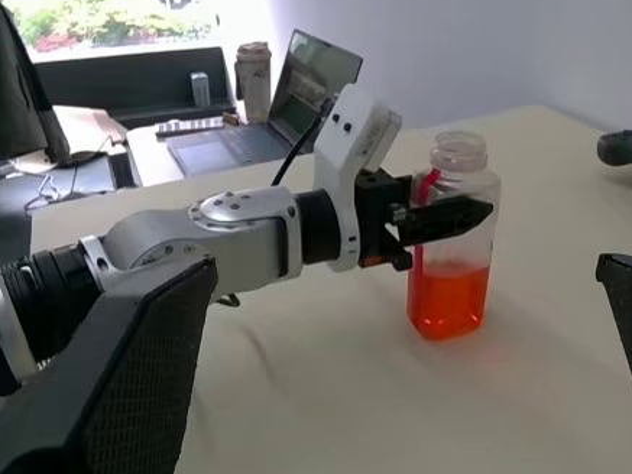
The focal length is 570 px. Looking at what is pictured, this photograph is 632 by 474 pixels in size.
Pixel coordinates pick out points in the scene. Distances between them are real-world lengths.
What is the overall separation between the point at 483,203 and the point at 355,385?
0.153 metres

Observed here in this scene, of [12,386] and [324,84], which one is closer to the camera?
[12,386]

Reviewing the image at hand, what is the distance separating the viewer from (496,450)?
0.342 metres

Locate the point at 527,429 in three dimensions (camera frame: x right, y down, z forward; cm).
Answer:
(13.3, 12.2, 35.2)

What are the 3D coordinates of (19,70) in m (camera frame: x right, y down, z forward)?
(-0.716, -0.405, 1.402)

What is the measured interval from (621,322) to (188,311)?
0.072 m

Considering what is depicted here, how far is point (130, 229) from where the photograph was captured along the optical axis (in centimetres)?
32.4

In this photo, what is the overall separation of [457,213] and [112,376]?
32.7 centimetres

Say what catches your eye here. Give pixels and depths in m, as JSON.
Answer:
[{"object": "orange-red drink", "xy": [449, 298], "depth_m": 0.410}]

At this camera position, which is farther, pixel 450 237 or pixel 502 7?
pixel 502 7

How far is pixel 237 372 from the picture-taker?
1.357 feet

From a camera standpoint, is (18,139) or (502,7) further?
(18,139)

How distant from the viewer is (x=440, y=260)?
0.394 m

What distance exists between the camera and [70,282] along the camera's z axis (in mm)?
310

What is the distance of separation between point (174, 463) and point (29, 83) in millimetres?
1563

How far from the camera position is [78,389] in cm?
6.4

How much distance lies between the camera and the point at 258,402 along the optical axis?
0.389 m

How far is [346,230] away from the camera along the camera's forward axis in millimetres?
340
